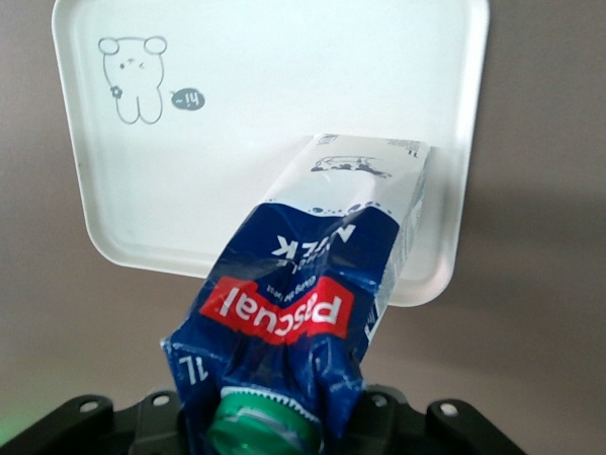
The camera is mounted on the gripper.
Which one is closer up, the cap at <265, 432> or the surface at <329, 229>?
The cap at <265, 432>.

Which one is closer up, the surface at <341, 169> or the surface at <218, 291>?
The surface at <218, 291>.

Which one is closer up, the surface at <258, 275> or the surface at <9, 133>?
The surface at <258, 275>.

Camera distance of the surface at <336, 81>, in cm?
26.1 centimetres.

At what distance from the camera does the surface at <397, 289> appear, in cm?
28.8 centimetres.

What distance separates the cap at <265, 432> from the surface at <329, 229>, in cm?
7.5 centimetres.

